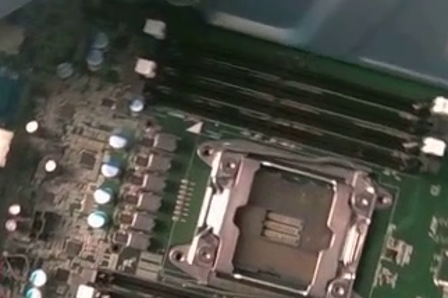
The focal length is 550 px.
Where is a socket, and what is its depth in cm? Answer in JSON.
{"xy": [280, 227], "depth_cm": 28.3}
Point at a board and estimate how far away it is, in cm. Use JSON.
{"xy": [426, 283], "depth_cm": 28.4}
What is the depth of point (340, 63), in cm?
28.4
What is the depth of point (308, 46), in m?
0.280
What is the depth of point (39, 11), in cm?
28.7
